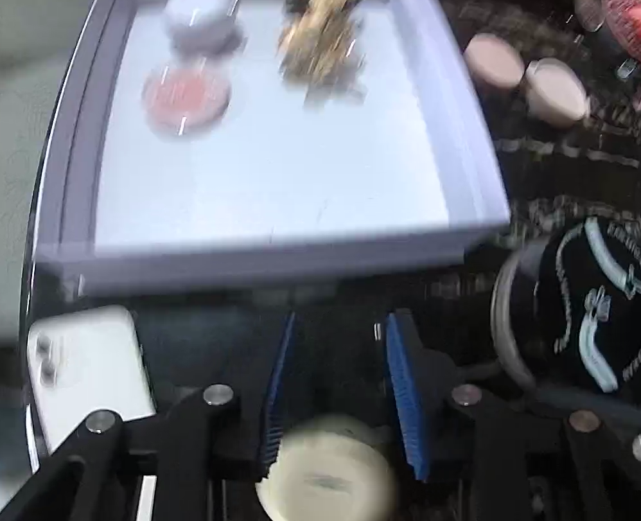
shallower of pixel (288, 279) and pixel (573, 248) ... pixel (573, 248)
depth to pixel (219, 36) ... 224 millimeters
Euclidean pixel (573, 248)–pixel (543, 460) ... 85 millimeters
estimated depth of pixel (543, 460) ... 65 millimeters
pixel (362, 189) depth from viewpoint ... 235 millimeters
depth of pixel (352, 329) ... 216 millimeters
